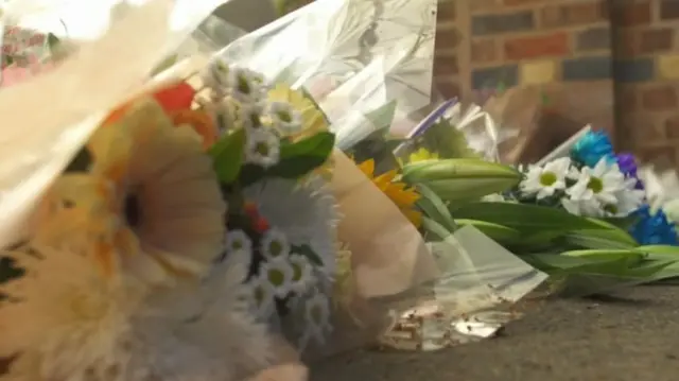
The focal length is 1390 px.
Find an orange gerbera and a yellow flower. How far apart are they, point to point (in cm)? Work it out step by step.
Orange gerbera: pixel (176, 110), depth ≈ 85.0 cm
Yellow flower: pixel (161, 188), depth ≈ 82.8 cm
Offset in the image plane ≈ 4.8 cm
Depth offset = 85.0 - 82.8 = 2.2 cm
Total distance = √(offset in the image plane² + depth offset²) = √(4.8² + 2.2²) = 5.3 cm
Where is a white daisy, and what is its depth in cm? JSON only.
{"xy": [300, 213], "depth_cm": 92.1}
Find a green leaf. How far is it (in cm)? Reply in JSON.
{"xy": [524, 217], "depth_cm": 127.6}
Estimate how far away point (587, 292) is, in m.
1.24
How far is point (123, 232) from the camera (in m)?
0.81
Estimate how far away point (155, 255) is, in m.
0.82
